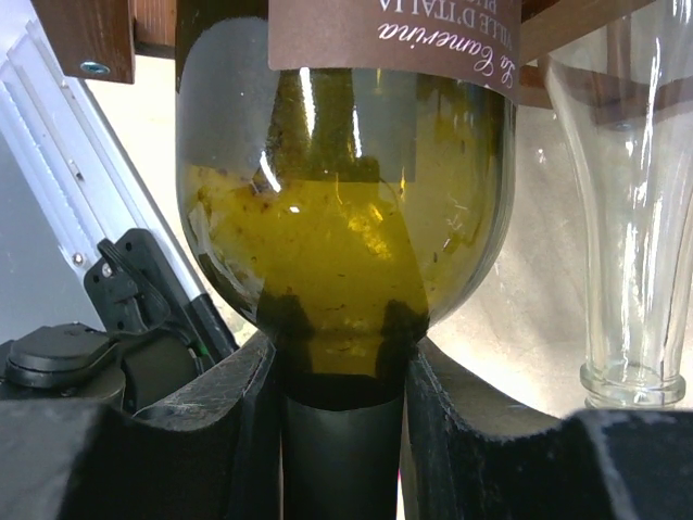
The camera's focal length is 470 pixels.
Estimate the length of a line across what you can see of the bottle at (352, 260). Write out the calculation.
True size ≈ 6.5 cm
Opposite edges: (197, 260), (493, 260)
Apparent size = 493 − 197 = 296 px
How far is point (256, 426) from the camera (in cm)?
8.1
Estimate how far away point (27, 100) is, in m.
0.38
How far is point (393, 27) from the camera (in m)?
0.08
